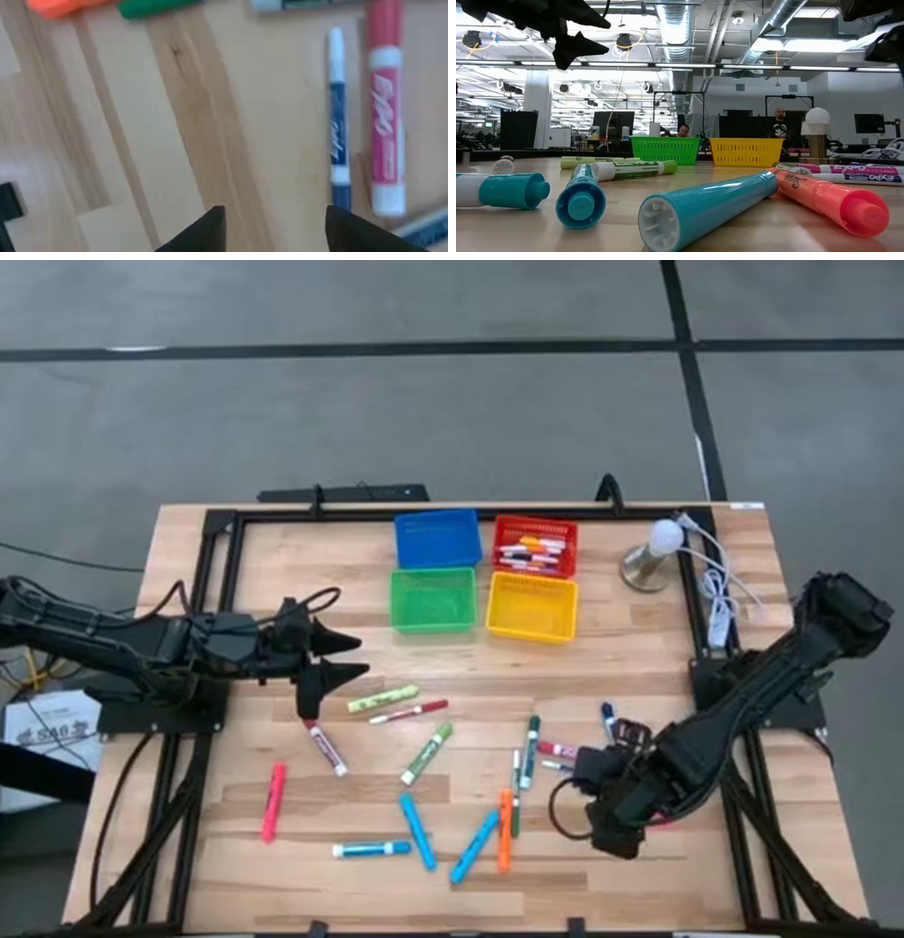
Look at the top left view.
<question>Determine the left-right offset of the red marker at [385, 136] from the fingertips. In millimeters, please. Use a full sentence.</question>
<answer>Taken left-right from the claw, the red marker at [385, 136] is located 66 millimeters right.</answer>
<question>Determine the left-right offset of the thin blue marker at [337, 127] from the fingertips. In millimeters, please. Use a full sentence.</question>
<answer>Taken left-right from the claw, the thin blue marker at [337, 127] is located 41 millimeters right.</answer>
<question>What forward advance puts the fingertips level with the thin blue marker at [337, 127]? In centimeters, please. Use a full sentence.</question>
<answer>Measured along the approach axis, the fingertips are short of the thin blue marker at [337, 127] by 7.1 centimeters.</answer>
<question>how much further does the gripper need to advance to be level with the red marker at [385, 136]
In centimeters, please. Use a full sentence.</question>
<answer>Projected onto the approach axis, the distance from the fingertips to the red marker at [385, 136] comes to 6.3 centimeters.</answer>
